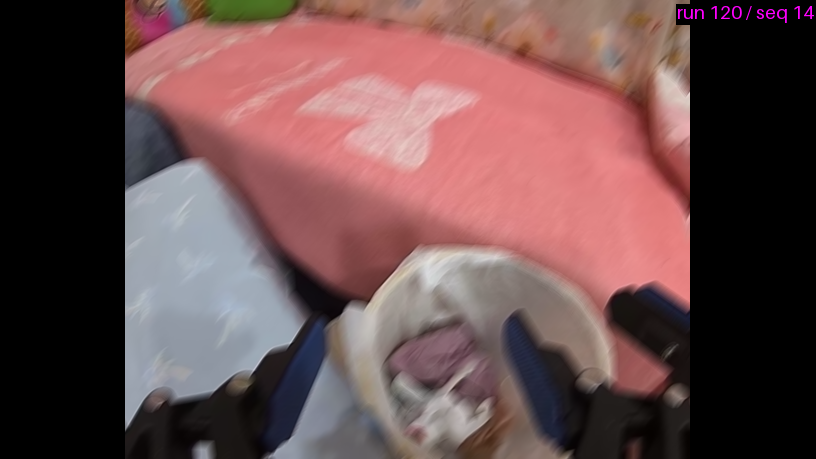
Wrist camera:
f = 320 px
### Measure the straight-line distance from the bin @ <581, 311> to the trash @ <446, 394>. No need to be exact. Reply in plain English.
Estimated: 20 cm.

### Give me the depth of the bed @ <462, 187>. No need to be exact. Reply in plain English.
It's 37 cm away.

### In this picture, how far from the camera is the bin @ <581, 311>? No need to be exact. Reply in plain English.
30 cm or so.

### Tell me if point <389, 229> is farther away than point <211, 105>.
no

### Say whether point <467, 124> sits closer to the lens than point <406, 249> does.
no

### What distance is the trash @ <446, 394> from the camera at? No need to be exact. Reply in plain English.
I'd estimate 37 cm.

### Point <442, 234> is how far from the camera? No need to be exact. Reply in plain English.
Estimated at 35 cm.

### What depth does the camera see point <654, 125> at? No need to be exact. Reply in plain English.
Around 50 cm.

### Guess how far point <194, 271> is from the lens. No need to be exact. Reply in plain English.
It's about 29 cm away.

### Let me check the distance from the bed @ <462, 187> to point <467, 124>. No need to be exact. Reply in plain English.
Somewhere around 15 cm.

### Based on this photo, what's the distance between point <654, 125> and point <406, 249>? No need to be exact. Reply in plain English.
The distance is about 58 cm.

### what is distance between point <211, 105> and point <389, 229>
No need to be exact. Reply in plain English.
Looks like 38 cm.

